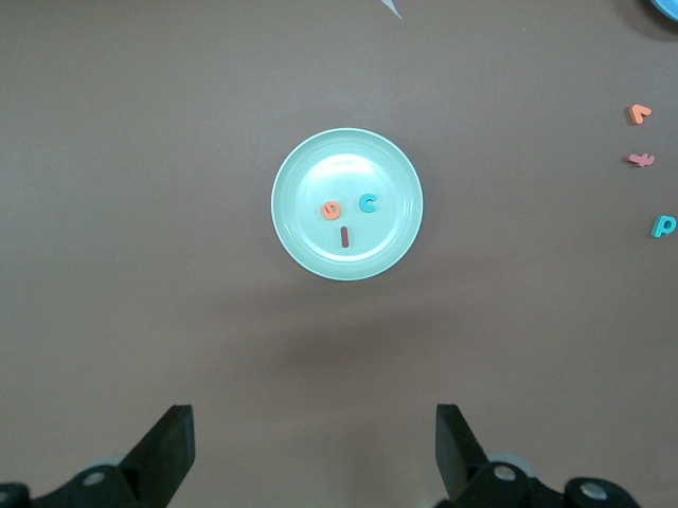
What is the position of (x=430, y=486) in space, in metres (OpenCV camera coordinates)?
(0.136, 0.350, 0.626)

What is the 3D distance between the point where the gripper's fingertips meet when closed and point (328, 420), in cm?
47.9

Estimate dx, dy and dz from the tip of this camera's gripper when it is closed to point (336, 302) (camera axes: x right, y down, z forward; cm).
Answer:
(0.2, -0.1, 41.5)

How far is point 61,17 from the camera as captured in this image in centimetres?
51.8

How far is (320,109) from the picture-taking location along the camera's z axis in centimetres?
53.8

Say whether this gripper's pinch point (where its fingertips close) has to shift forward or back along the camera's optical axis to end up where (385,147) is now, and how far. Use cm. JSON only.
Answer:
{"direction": "forward", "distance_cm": 36.1}

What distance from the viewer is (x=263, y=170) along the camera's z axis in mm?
550

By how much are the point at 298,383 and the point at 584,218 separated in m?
0.47

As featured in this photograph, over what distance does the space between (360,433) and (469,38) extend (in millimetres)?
569

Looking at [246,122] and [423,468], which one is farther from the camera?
[423,468]

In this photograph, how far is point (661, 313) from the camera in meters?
0.59

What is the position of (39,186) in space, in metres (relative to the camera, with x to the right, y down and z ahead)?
(-0.410, -0.097, 0.551)

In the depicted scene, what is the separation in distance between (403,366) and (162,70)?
519 millimetres

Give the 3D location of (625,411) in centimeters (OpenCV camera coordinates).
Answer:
(42.4, 22.9, 60.9)

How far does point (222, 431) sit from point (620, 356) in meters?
0.60

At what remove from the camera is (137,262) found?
569mm

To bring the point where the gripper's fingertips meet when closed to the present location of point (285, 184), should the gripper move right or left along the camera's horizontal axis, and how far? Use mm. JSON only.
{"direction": "left", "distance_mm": 64}

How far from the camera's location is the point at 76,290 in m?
0.57

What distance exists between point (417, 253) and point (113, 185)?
424 millimetres

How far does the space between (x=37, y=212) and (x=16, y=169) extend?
0.199 feet

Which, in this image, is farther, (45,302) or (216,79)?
(45,302)

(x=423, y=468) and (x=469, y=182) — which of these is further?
(x=423, y=468)

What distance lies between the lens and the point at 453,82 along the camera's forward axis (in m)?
0.53

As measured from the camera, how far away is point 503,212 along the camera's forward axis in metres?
0.56

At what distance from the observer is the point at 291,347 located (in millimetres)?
590
